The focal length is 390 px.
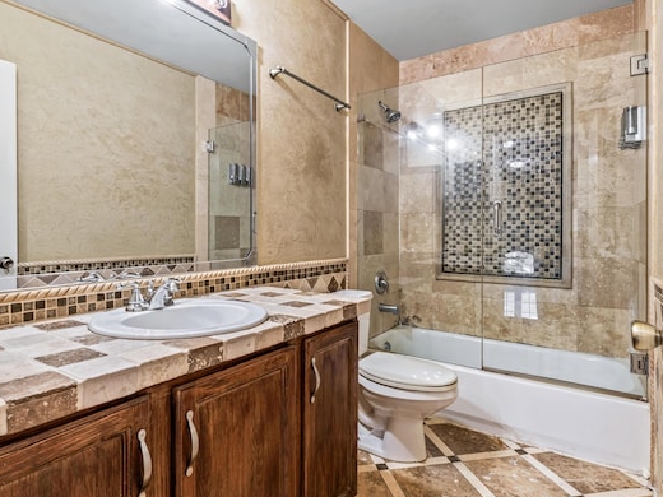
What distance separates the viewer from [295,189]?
2.04m

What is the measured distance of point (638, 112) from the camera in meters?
2.15

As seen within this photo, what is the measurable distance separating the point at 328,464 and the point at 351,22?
2414 mm

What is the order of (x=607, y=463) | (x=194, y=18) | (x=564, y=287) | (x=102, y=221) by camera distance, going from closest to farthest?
1. (x=102, y=221)
2. (x=194, y=18)
3. (x=607, y=463)
4. (x=564, y=287)

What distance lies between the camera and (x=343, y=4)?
2.27 metres

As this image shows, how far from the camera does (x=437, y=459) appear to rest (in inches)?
77.0

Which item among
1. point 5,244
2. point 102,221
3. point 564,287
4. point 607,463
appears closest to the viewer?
point 5,244

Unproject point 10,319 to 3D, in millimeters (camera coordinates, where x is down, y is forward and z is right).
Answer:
(186, 996, -845)

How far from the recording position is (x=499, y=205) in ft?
8.76

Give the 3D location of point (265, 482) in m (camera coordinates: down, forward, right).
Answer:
(0.63, 1.05, -0.18)

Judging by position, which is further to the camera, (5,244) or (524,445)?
(524,445)

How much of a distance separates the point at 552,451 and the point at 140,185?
230 cm

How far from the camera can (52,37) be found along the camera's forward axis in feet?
3.65

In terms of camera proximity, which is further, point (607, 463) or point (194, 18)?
point (607, 463)

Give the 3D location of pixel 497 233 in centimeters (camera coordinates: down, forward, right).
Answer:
(-10, 269, 111)

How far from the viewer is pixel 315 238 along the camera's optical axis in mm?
2193

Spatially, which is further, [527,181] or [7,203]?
[527,181]

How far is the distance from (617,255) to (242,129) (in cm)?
217

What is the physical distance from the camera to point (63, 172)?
115 cm

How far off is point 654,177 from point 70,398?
2128mm

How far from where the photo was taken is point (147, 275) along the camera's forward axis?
135cm

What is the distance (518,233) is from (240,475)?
2298mm

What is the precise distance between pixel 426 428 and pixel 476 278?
41.6 inches
